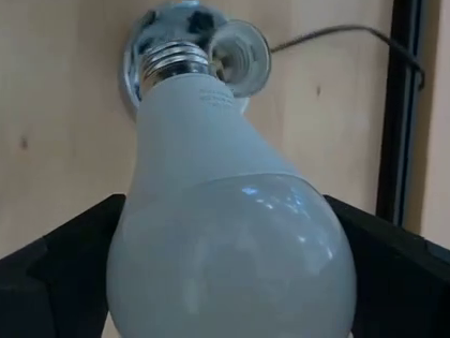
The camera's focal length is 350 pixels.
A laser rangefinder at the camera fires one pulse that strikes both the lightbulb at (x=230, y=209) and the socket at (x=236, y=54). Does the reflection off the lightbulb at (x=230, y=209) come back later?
no
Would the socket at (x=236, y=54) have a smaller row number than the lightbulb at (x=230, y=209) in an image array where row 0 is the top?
yes
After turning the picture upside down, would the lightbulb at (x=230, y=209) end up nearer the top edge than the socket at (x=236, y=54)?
yes
